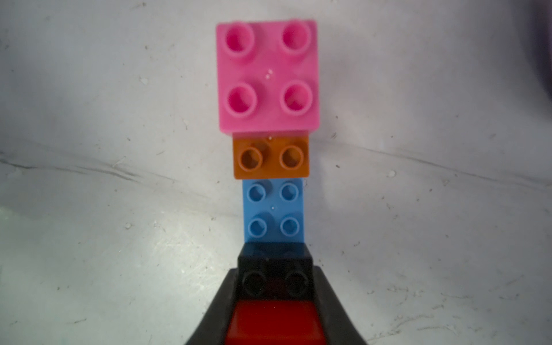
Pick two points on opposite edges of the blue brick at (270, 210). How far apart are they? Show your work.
Real size: about 2.9 cm
Edges: (244, 211), (303, 210)
Size in pixels = sqrt((303 - 244)^2 + (211 - 210)^2) = 59 px
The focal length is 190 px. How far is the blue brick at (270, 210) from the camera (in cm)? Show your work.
Depth = focal length * real size / size in pixels = 190 * 2.9 / 59 = 9.3 cm
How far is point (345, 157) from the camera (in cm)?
11.6
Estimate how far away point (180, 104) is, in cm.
11.4
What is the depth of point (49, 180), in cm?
11.7
